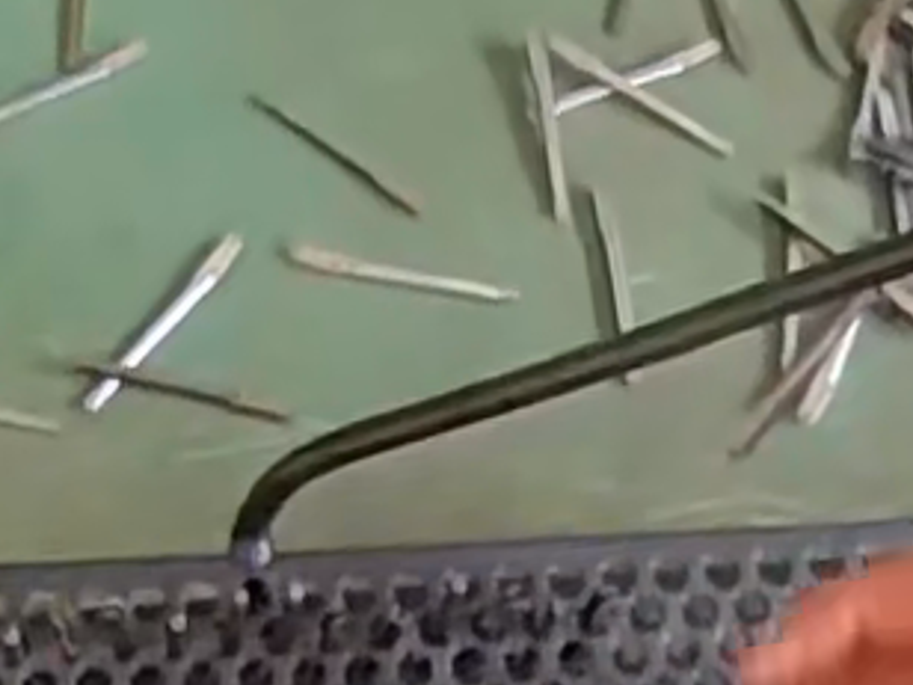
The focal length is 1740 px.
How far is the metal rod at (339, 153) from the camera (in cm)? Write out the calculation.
Endpoints: (251, 94), (420, 215)
True size ≈ 6.5 cm
Apparent size = √((420 - 251)² + (215 - 94)²) = 208 px
Distance from the camera = focal length · true size / apparent size = 1740 · 6.5 / 208 = 54.4 cm
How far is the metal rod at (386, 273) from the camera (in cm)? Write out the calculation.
Endpoints: (281, 251), (512, 301)
True size ≈ 6.9 cm
Apparent size = √((512 - 281)² + (301 - 251)²) = 236 px
Distance from the camera = focal length · true size / apparent size = 1740 · 6.9 / 236 = 50.9 cm
